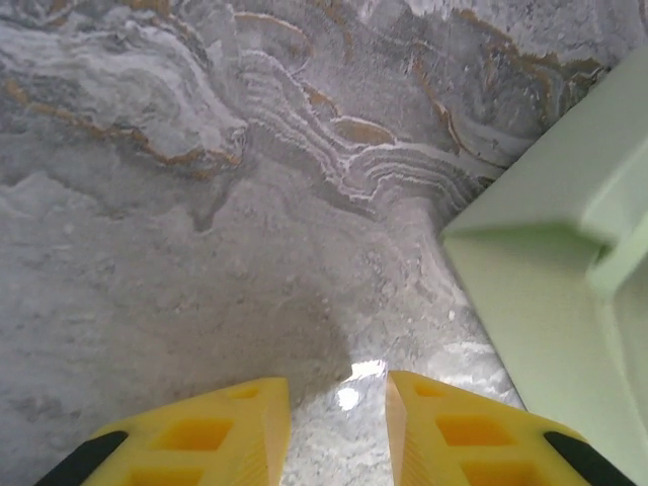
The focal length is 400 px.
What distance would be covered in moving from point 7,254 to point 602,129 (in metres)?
0.133

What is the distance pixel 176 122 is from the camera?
0.245ft

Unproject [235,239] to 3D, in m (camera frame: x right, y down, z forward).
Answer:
(-0.019, -0.001, 0.083)

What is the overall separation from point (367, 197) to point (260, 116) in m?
0.031

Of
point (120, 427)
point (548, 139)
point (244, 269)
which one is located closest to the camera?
point (120, 427)

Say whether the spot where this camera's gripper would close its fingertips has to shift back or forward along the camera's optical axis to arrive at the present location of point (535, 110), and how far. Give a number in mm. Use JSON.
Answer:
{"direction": "forward", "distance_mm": 25}

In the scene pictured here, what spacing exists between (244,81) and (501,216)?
6.6 centimetres

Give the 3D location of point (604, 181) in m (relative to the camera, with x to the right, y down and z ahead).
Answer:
(0.057, -0.013, 0.082)

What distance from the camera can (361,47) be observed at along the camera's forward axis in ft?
0.294

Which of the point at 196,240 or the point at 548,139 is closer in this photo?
the point at 196,240

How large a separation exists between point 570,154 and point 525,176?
0.038 feet

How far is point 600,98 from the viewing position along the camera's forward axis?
0.115 metres

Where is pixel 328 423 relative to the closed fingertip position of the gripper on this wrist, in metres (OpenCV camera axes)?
(-0.001, 0.010, 0.007)

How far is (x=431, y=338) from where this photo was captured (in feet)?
0.365

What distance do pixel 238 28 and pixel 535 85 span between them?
88mm

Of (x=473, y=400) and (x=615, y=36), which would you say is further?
(x=615, y=36)

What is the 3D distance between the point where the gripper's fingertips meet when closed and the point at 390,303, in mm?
26

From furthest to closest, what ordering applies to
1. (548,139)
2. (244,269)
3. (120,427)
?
(548,139)
(244,269)
(120,427)

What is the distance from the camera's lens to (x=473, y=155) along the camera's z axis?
10.9 cm

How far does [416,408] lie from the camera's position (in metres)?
0.070

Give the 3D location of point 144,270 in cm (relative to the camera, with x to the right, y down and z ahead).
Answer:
(-3.5, 0.5, 7.6)

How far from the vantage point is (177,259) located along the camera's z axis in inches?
3.08

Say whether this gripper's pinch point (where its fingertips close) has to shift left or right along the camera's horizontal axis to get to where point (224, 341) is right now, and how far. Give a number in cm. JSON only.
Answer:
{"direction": "left", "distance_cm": 2.4}

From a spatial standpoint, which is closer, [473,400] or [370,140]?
[473,400]

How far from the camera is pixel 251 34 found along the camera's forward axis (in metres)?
0.078

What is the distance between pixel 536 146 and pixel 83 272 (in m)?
0.119

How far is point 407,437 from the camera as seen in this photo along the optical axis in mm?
68
